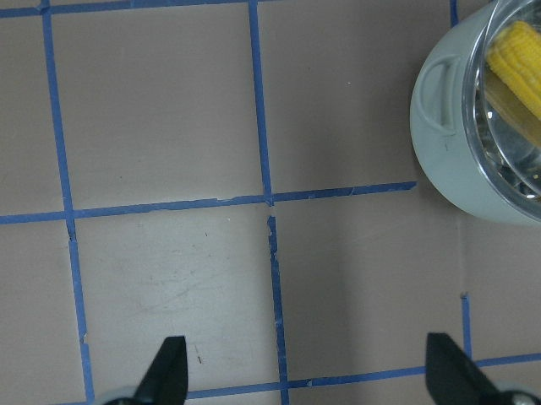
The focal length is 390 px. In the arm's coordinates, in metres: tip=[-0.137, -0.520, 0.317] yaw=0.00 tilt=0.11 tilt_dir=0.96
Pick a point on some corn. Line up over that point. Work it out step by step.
Corn: at (513, 55)
Spot straight below the gripper: (269, 244)
Offset right in the picture ≈ 0.244 m
Offset up in the picture ≈ 0.195 m
Picture right, in the arm's axes = (cos(yaw), sin(yaw)) = (cos(0.00), sin(0.00)) = (1.000, 0.000)
Picture up, in the arm's axes = (-sin(yaw), cos(yaw)) = (0.000, 1.000)
Move = offset right · picture right + offset up · picture up = 0.244 · (1.000, 0.000) + 0.195 · (0.000, 1.000) = (0.244, 0.195) m
New position = tip + move = (-0.137, -0.520) + (0.244, 0.195) = (0.107, -0.325) m
Length of the move = √(0.244² + 0.195²) = 0.312 m
Lined up already (within 0.02 m)? 0.312 ≥ 0.02, so no
